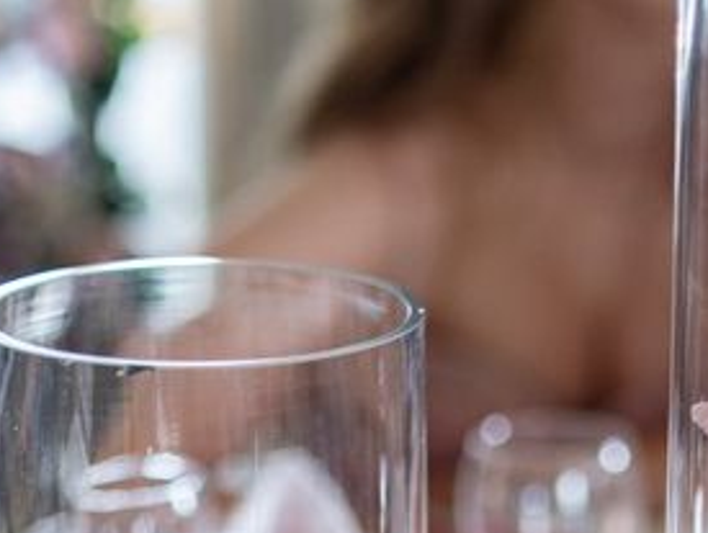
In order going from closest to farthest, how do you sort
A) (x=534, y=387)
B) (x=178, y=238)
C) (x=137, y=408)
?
(x=137, y=408)
(x=534, y=387)
(x=178, y=238)

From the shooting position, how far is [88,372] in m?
0.51

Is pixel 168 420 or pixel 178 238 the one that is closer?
pixel 168 420

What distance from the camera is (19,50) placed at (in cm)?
309

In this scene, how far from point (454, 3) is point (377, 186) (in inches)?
7.0

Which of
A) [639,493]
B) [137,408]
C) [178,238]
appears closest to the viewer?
[137,408]

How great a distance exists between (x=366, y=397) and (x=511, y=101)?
1.44 meters

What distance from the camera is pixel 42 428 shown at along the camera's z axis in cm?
52

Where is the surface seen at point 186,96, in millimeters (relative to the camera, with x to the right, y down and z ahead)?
(-285, -291, 3628)

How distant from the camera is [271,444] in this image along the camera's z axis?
52cm

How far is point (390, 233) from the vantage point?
1.90 m

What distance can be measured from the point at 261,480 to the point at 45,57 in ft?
8.50

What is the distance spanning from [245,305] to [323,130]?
1.32 meters

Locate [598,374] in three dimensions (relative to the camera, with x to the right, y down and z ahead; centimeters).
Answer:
(24, 10, 200)

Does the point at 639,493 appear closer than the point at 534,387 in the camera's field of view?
Yes

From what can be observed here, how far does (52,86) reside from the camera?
321 centimetres

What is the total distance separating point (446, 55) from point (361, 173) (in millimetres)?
137

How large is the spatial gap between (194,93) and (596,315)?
169cm

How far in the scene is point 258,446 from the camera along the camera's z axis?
0.52m

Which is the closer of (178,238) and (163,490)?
(163,490)

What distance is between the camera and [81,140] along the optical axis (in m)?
3.15

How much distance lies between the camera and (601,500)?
1018 mm

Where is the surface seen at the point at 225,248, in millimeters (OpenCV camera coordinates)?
(-110, -15, 1812)
